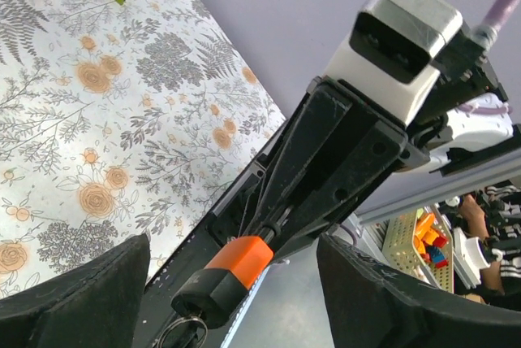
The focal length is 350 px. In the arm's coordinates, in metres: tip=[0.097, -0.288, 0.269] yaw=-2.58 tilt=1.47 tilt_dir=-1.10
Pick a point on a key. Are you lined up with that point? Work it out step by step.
Key: pixel (191, 313)
Spot straight below the gripper: (41, 331)
Error right in the picture ≈ 0.000 m
Error up in the picture ≈ -0.024 m (as if seen from straight overhead; perspective puts the point's pixel above the landing spot)
Picture right, in the arm's axes = (cos(yaw), sin(yaw)) = (cos(-2.58), sin(-2.58)) = (-0.846, -0.533)
Picture up, in the arm's axes = (-sin(yaw), cos(yaw)) = (0.533, -0.846)
Move = error right · picture right + error up · picture up = 0.000 · (-0.846, -0.533) + (-0.024) · (0.533, -0.846) = (-0.013, 0.020) m
Target = tip + move = (0.097, -0.288) + (-0.013, 0.020) = (0.084, -0.268) m
Length of the move = √((-0.013)² + 0.020²) = 0.024 m
Lined up (within 0.02 m)? 0.024 ≥ 0.02, so no
